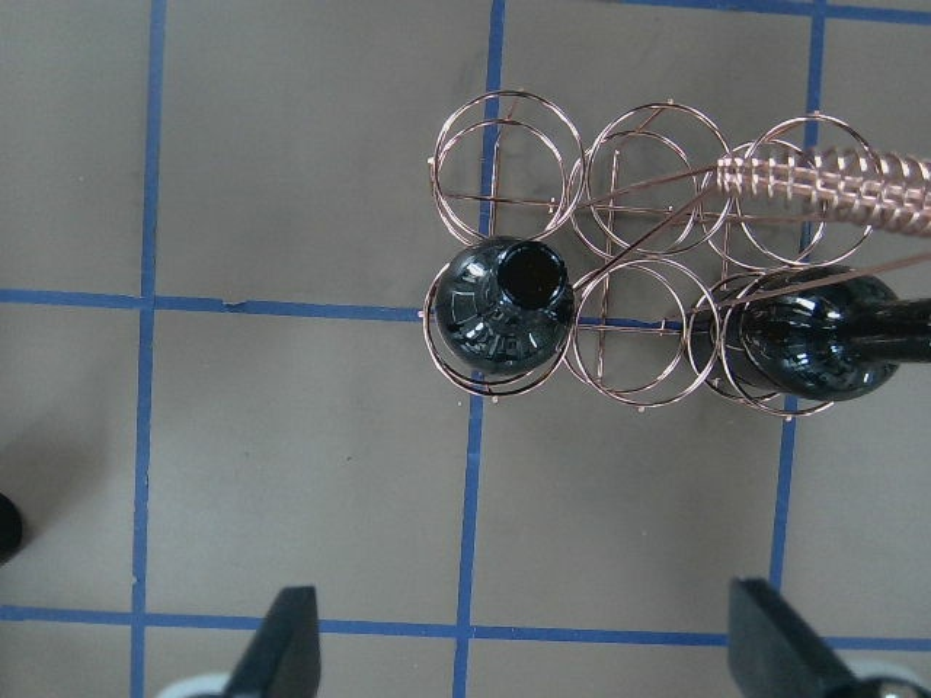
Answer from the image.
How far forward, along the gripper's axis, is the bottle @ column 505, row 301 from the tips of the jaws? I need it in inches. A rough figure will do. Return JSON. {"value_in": 4}
